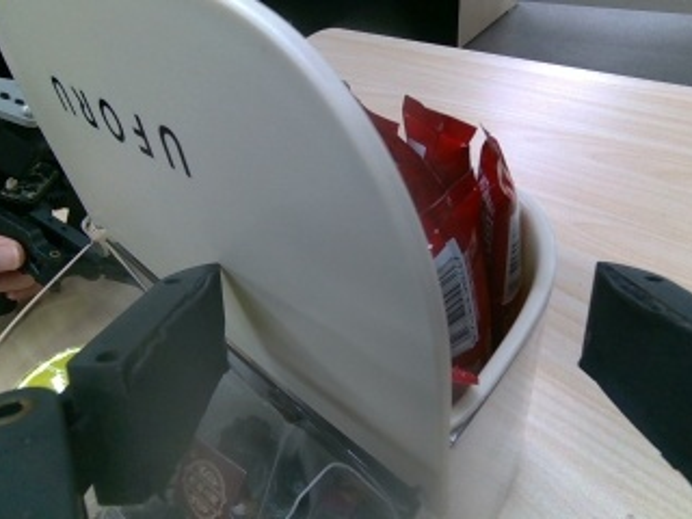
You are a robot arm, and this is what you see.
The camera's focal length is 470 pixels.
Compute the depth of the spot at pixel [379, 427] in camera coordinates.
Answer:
93 millimeters.
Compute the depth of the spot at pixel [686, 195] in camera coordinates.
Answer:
280 millimeters.
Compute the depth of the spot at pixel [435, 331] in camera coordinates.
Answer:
62 millimeters.
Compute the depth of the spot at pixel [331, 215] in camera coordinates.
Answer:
64 millimeters.
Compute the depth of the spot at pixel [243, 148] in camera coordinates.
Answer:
70 millimeters.
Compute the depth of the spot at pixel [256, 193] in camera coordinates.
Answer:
75 millimeters.
